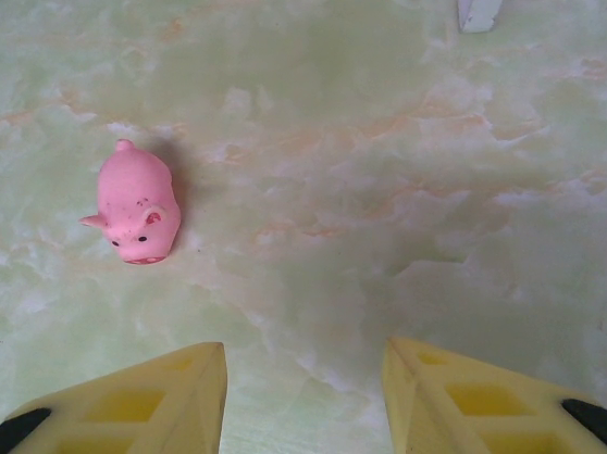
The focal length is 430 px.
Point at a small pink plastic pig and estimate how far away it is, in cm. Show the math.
Pixel: (137, 217)
Endpoints: (118, 252), (156, 156)
Size in pixels = √((156 - 118)² + (252 - 156)²) = 103 px
True size ≈ 4.2 cm
Distance = focal length × true size / size in pixels = 430 × 4.2 / 103 = 17.5 cm
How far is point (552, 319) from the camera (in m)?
0.152
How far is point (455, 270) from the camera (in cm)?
16.2
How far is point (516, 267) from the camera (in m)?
0.159
